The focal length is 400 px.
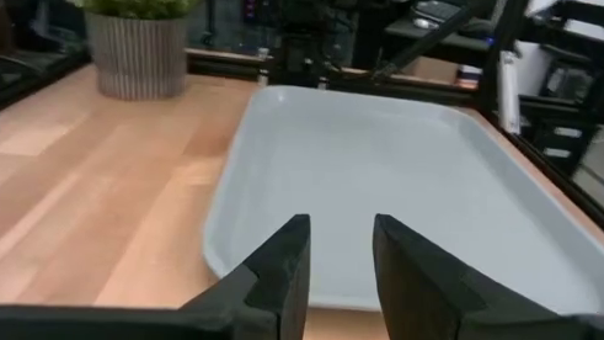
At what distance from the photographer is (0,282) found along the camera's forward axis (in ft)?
0.874

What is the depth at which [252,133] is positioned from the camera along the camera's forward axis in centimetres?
50.2

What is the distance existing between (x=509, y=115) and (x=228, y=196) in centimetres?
54.2

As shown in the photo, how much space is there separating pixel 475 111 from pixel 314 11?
37.1 cm

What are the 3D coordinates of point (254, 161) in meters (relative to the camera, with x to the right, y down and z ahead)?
(-0.055, -0.009, 0.457)

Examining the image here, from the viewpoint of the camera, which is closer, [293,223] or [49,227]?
[293,223]

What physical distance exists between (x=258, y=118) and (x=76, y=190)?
253mm

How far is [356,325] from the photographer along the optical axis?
10.79 inches

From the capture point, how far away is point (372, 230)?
0.370m

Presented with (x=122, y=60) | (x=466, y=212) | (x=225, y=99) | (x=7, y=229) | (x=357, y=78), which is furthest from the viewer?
(x=357, y=78)

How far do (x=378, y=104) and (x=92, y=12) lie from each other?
1.442ft

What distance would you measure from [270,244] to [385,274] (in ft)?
0.095

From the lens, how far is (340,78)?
73.5 cm

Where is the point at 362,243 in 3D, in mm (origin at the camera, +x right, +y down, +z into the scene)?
(53, 64, 351)

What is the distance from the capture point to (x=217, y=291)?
2.54 inches

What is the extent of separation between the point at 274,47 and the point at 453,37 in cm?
39.2

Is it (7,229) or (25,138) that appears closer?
(7,229)

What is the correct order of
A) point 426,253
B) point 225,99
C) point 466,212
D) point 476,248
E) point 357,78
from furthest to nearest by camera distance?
point 357,78, point 225,99, point 466,212, point 476,248, point 426,253

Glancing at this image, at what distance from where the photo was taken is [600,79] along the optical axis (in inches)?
27.99

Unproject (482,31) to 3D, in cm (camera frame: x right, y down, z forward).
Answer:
(38.6, -29.6, 83.8)

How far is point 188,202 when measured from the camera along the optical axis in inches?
14.84

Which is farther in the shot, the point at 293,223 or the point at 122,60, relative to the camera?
the point at 122,60

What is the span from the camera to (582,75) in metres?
0.733
